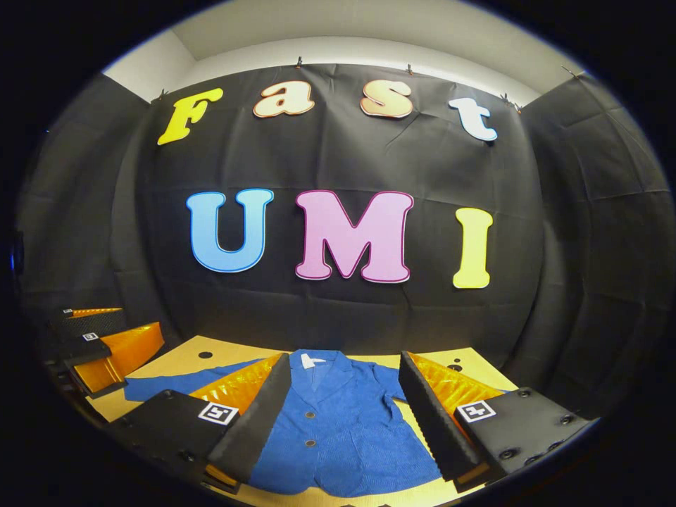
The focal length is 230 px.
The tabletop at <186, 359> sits 22.3 inches from the camera.
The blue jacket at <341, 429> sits 13.5 inches from the camera.
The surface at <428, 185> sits 26.8 inches from the camera.
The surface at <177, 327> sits 29.2 inches from the camera.
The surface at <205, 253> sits 27.3 inches from the camera.
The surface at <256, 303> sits 28.8 inches from the camera.
